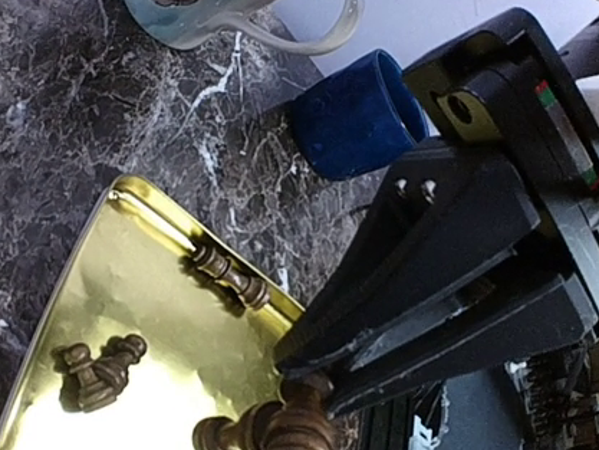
Need depth of the point at (x=181, y=423) from the camera. Give it in cm. Roughly is fine. Number only.

21

What depth would a depth sensor at the camera report for the point at (x=15, y=25), in cm? Roughly is fine. Number only.

20

Any idea how far the point at (x=174, y=342) is from the point at (x=493, y=434), in cm? Roughly is fine. Number only.

52

